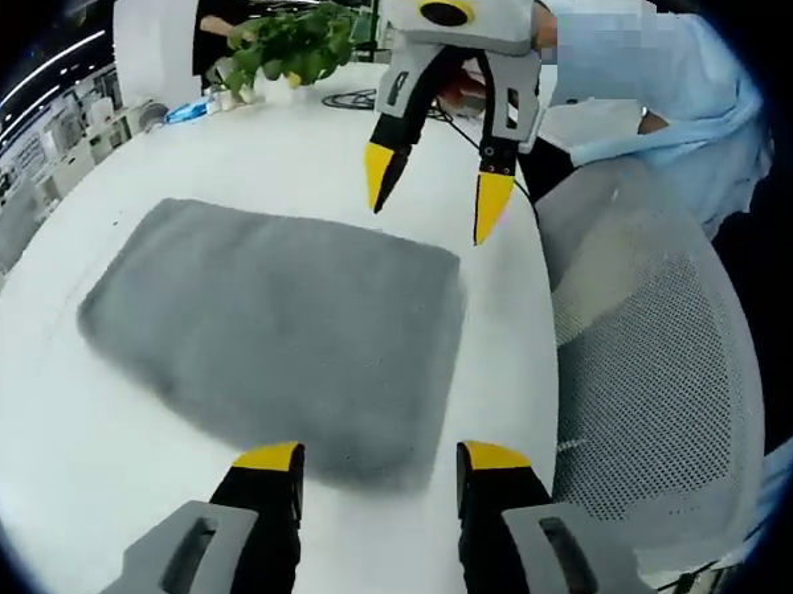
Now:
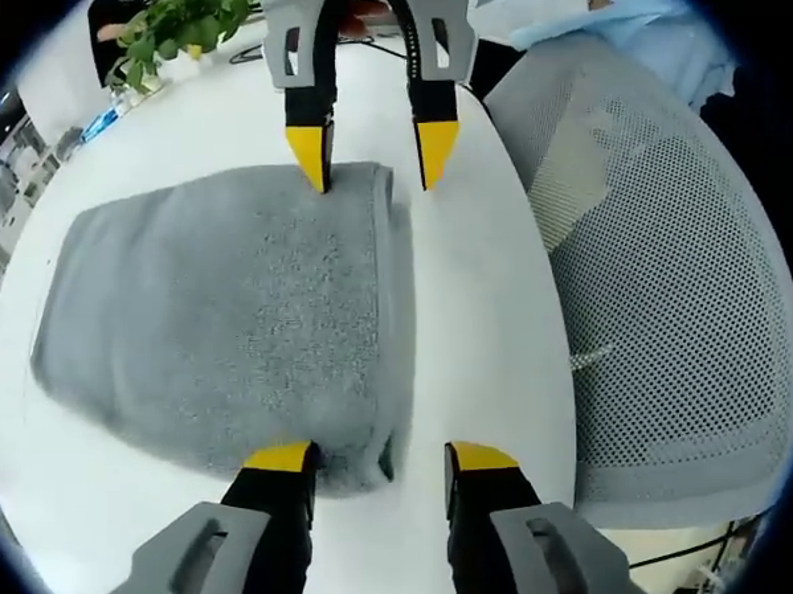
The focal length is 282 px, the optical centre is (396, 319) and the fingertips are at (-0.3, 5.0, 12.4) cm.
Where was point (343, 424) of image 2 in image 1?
[385, 435]
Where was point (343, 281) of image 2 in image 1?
[405, 324]
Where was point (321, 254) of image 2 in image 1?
[392, 301]
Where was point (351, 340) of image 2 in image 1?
[402, 371]
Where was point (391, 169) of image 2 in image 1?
[458, 259]
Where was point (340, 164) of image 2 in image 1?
[420, 243]
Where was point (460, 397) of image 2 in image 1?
[477, 435]
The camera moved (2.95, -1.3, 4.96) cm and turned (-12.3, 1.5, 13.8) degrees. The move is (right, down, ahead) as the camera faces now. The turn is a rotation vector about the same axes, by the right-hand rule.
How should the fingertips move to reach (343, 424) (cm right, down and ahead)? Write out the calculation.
In image 1: (385, 435)
Lens distortion: too large to triangulate
Depth ≈ 11.7 cm
Right of the camera ≈ -2.3 cm
Down from the camera ≈ 4.7 cm
From the fingertips = (right, down, depth) - fingertips = (-2.3, 4.7, 11.7) - (-0.3, 5.0, 12.4) = (-2.0, -0.3, -0.7) cm
Between the fingers? maybe
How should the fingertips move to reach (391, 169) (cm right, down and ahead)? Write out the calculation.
In image 1: (458, 259)
Lens distortion: significant, but it mostly cancels in the depth
With the camera's turn undone = (458, 259) rotated by (12.3, -1.5, -13.8) degrees = (430, 179)
Disparity in x = 430 - 391 = 39 px
Pixels from centre = 430 - 396 = 34 px
Depth = (focal length × move right - pixels from centre × move ahead) / disparity = (282 × 2.95 - 34 × 4.96) / 39 = (831.9 - 168.64) / 39 = 663.26 / 39 = 17.0 cm
Right of the camera ≈ -0.4 cm
Down from the camera ≈ -10.0 cm
From the fingertips = (right, down, depth) - fingertips = (-0.4, -10.0, 17.0) - (-0.3, 5.0, 12.4) = (-0.1, -15.0, 4.6) cm
Between the fingers? no
